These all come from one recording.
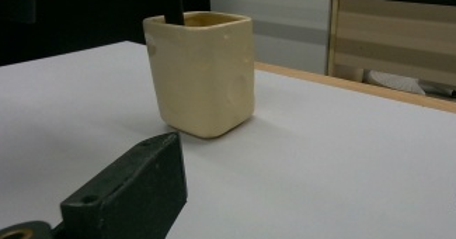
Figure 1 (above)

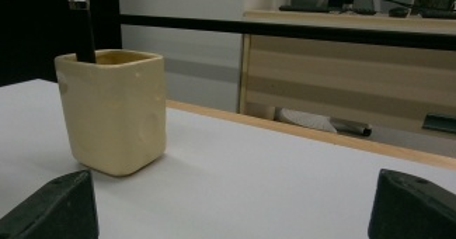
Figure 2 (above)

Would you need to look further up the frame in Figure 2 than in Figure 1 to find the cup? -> No.
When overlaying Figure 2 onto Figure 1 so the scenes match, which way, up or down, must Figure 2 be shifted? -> Up.
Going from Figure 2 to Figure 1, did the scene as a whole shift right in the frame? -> Yes.
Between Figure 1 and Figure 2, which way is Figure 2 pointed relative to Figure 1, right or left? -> Right.
